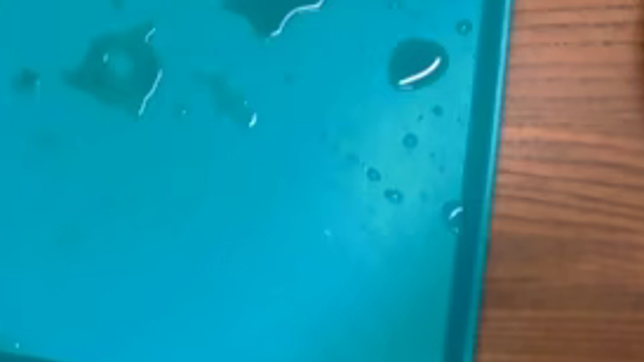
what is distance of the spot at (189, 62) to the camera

16.3 in.

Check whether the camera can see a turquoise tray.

Yes.

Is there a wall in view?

No.

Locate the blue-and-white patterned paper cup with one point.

I don't see any blue-and-white patterned paper cup in this image.

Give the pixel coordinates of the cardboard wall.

I can't spot any cardboard wall.

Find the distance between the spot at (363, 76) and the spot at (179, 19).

4.2 in.

